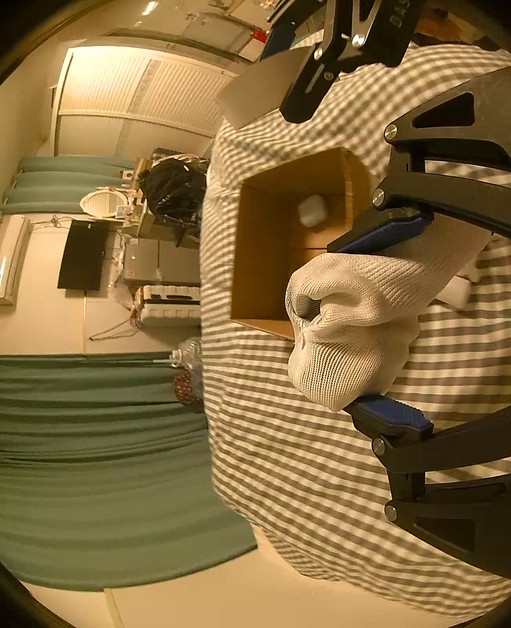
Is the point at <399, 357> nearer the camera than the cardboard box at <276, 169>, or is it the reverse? The point at <399, 357>
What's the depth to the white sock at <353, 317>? Approx. 0.089 meters
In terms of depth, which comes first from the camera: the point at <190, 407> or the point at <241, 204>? The point at <241, 204>
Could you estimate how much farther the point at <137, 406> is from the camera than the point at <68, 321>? Approx. 0.347 meters
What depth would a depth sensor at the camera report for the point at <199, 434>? Approx. 2.101 meters
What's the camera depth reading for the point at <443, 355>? Approx. 0.217 meters
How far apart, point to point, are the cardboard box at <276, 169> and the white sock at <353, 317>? Approx. 0.280 meters
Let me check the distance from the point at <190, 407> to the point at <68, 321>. Approx. 1.448 meters
